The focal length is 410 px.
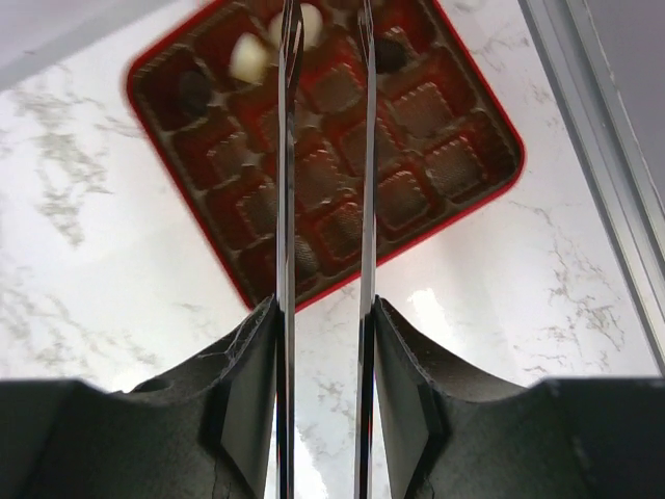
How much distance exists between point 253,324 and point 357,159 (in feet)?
0.616

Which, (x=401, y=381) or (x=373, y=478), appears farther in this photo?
(x=373, y=478)

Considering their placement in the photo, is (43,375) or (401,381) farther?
(43,375)

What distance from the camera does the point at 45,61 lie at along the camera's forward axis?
316mm

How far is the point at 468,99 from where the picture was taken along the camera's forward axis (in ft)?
0.770

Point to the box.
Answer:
(488, 177)

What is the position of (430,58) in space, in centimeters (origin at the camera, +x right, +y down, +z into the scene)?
(5.9, -11.3, 23.7)

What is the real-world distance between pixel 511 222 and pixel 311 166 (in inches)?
5.59

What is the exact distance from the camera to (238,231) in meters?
0.271

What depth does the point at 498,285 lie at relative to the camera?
27.8cm

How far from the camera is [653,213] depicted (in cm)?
26.1

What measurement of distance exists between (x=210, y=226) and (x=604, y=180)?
0.840 ft

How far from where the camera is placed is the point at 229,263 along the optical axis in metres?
0.245

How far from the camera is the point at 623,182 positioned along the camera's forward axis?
264 mm

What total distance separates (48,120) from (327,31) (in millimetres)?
232

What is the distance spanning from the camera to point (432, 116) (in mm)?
271

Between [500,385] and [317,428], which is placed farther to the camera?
[317,428]

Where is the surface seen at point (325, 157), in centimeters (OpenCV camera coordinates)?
(-0.3, -6.4, 28.1)
